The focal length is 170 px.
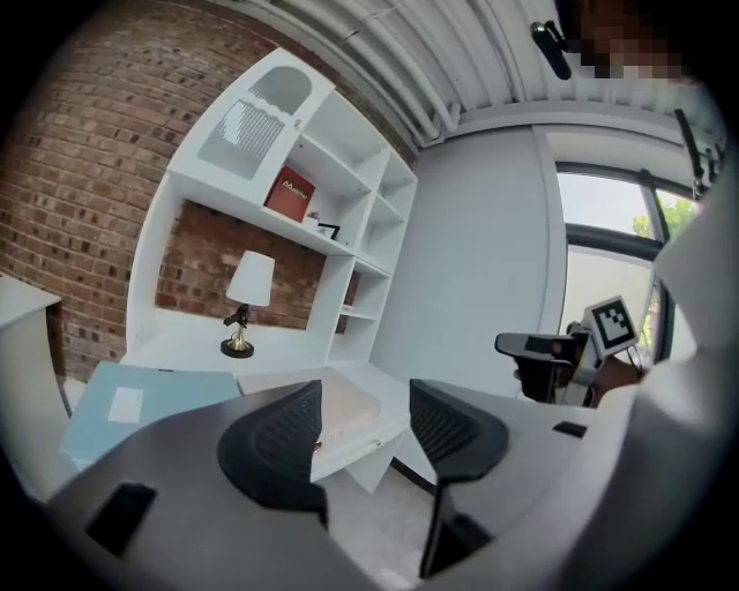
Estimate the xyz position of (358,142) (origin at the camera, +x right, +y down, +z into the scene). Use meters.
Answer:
(-0.059, -0.824, 0.767)

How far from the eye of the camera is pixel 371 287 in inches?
39.76

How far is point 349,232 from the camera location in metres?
0.78

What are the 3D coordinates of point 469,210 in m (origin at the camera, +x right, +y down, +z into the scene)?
(0.685, -0.578, 1.037)

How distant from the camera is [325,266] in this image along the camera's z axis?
89.2cm

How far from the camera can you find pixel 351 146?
2.622 ft

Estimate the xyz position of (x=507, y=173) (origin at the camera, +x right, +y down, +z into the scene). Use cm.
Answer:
(95.9, -84.3, 88.0)

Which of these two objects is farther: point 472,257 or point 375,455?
point 472,257

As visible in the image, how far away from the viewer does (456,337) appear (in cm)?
94.1

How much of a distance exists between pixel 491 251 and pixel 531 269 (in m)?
0.26

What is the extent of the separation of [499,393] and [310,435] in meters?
1.04

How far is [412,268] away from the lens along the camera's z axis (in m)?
1.25

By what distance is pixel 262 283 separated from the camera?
0.55 meters

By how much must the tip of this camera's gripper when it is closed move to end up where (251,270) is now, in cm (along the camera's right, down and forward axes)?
(-40.3, -13.4, 40.7)

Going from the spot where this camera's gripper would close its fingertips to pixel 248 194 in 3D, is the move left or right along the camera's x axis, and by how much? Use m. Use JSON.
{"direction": "left", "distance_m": 0.353}

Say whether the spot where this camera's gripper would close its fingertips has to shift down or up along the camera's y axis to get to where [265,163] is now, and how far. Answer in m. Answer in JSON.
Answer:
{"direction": "up", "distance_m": 0.450}

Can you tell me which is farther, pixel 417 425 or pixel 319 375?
pixel 319 375

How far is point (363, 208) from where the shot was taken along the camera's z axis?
754 millimetres

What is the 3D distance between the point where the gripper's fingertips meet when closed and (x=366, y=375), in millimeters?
732

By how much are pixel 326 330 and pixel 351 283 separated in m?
0.47

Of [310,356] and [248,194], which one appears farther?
[310,356]

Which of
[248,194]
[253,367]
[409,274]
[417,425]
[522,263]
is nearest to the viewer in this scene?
[417,425]

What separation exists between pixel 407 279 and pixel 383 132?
1226mm

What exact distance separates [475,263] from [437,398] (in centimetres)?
110.2

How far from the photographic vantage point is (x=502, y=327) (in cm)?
78.8

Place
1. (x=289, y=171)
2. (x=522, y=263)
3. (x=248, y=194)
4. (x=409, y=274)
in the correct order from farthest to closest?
(x=409, y=274)
(x=522, y=263)
(x=289, y=171)
(x=248, y=194)

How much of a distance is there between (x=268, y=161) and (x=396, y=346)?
3.966ft
